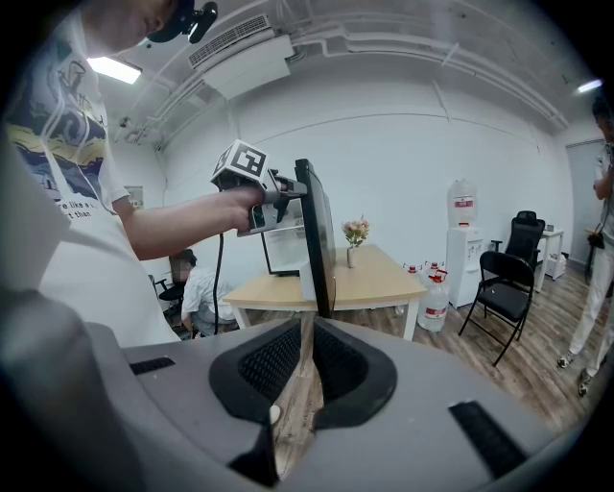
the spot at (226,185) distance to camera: 22.5 cm
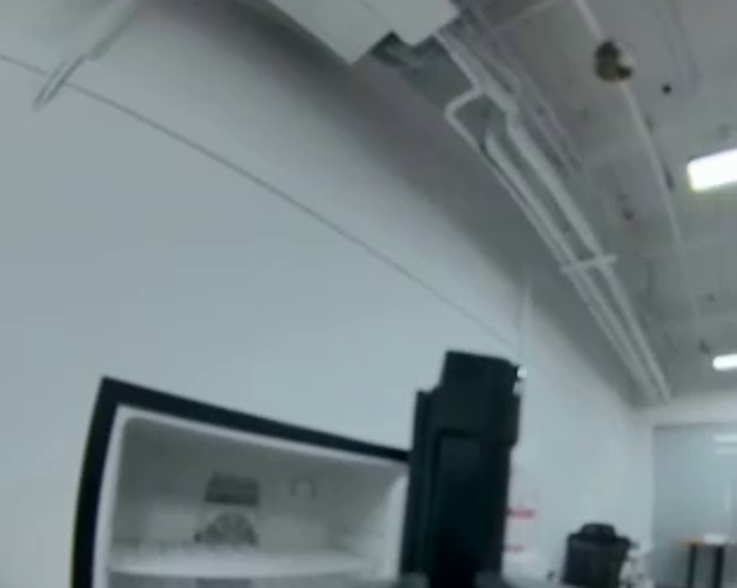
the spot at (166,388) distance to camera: 95.9 cm
